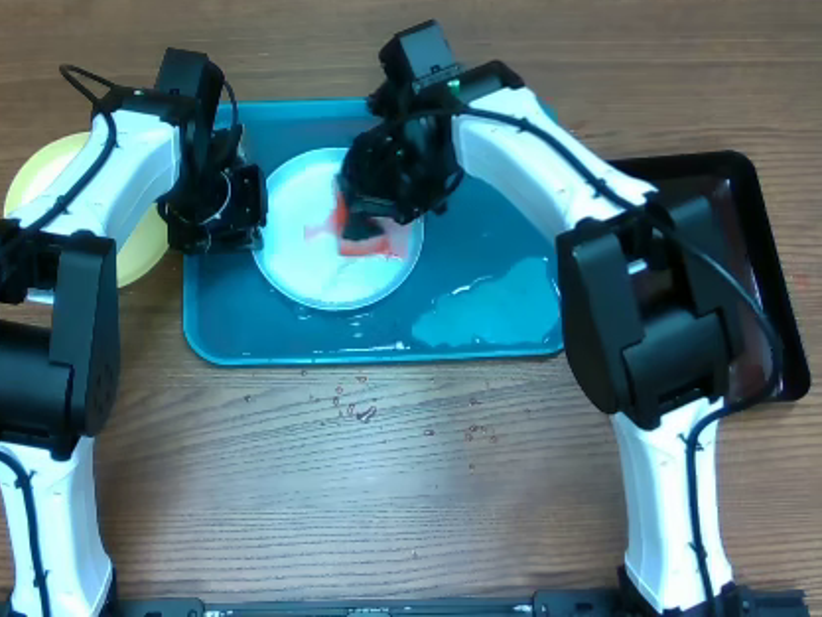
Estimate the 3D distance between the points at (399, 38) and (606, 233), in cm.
31.8
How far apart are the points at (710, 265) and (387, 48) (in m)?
0.366
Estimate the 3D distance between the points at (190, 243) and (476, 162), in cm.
30.3
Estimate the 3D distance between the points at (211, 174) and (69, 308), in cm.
31.7
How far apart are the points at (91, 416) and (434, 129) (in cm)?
35.1
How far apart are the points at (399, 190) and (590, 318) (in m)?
0.335
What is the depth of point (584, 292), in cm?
53.3
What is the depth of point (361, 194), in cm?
84.4
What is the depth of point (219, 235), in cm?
85.2
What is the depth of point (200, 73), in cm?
78.1
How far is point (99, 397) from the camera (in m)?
0.546
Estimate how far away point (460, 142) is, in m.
0.686
